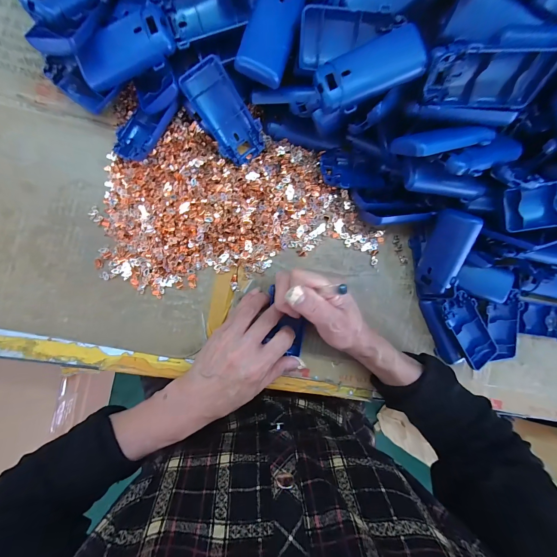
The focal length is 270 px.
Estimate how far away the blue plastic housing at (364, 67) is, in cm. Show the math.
Opposite edges: (319, 93), (424, 44)
True span ≈ 10.2 cm
Apparent span = √((424 - 319)² + (93 - 44)²) = 116 px
Depth = focal length · true span / apparent span = 270 · 10.2 / 116 = 23.7 cm
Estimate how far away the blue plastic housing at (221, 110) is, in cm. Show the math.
Opposite edges: (194, 65), (250, 158)
True span ≈ 11.5 cm
Apparent span = √((250 - 194)² + (158 - 65)²) = 109 px
Depth = focal length · true span / apparent span = 270 · 11.5 / 109 = 28.5 cm
